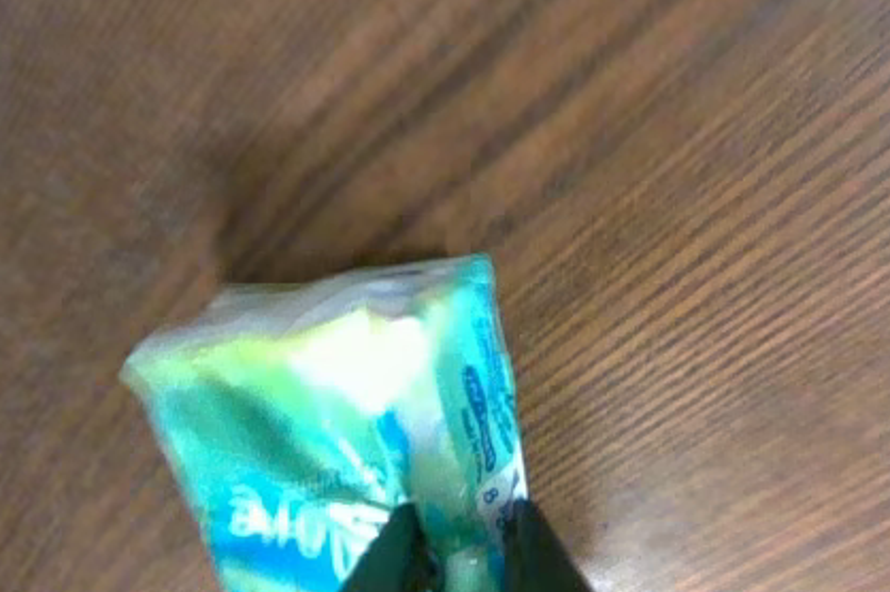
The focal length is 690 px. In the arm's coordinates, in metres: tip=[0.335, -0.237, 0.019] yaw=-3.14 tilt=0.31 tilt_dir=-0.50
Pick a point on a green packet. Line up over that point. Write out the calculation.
Green packet: pixel (326, 395)
Going straight down, the gripper lands at: (465, 537)
Gap right in the picture ≈ -0.018 m
Gap up in the picture ≈ 0.021 m
Picture right, in the arm's axes = (cos(yaw), sin(yaw)) = (cos(-3.14), sin(-3.14)) = (-1.000, -0.002)
Picture up, in the arm's axes = (-sin(yaw), cos(yaw)) = (0.002, -1.000)
Move = gap right × picture right + gap up × picture up = -0.018 × (-1.000, -0.002) + 0.021 × (0.002, -1.000) = (0.018, -0.021) m
Target = tip + move = (0.335, -0.237) + (0.018, -0.021) = (0.353, -0.258) m
Distance to move = √(0.018² + (-0.021)²) = 0.028 m
Lined up to begin with (within 0.02 m)? 0.028 ≥ 0.02, so no
